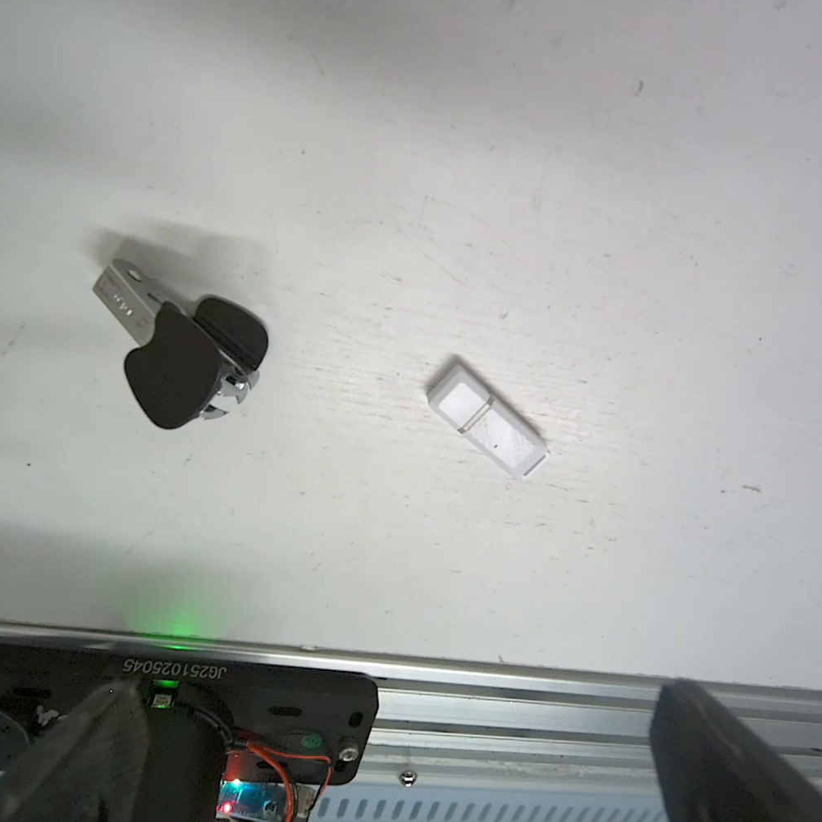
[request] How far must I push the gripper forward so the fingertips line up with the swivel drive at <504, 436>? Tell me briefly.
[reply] Something like 4.7 inches.
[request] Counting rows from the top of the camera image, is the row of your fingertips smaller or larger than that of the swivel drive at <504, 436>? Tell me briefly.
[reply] The row number is larger for the fingertips.
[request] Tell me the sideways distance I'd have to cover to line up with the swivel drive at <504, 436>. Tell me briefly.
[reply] Should be 1.5 inches right.
